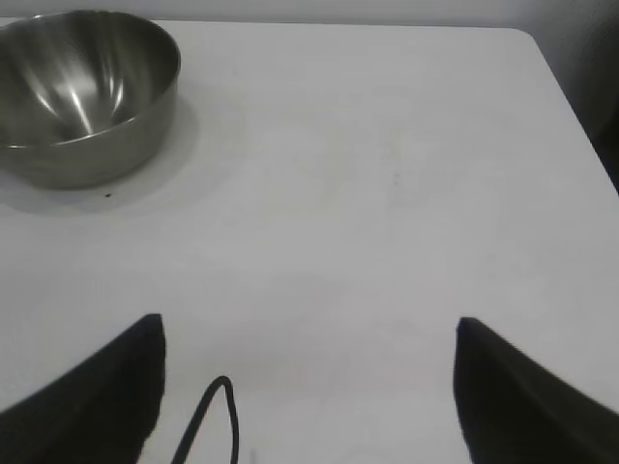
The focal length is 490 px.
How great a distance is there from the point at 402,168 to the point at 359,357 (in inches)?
8.10

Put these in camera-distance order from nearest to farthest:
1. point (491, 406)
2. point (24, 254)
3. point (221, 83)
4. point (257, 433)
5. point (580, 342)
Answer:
point (491, 406)
point (257, 433)
point (580, 342)
point (24, 254)
point (221, 83)

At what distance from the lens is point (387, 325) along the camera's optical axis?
0.374 meters

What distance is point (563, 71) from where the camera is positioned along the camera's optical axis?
2.450 feet

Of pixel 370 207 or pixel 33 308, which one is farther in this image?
pixel 370 207

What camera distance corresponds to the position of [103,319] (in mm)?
376

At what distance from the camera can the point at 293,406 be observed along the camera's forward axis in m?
0.333

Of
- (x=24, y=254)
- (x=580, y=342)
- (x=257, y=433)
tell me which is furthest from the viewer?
(x=24, y=254)

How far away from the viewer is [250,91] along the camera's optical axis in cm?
57.2

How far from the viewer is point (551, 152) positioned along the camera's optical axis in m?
0.504

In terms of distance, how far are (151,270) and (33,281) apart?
91 millimetres

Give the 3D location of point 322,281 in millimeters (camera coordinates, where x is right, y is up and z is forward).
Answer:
(8, -49, 400)

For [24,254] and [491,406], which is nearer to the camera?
[491,406]

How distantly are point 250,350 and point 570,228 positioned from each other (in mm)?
295

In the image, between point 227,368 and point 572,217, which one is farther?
point 572,217

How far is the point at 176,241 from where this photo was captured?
0.427 meters

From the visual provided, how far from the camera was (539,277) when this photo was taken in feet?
1.323

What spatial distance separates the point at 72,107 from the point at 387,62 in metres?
0.364

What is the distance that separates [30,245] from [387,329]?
305 millimetres

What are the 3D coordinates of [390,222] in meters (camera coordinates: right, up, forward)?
(0.069, -0.001, 0.441)

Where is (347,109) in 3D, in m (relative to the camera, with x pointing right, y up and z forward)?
(0.039, 0.124, 0.551)

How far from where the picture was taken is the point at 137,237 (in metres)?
0.429

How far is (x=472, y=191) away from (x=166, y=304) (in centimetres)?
29.0
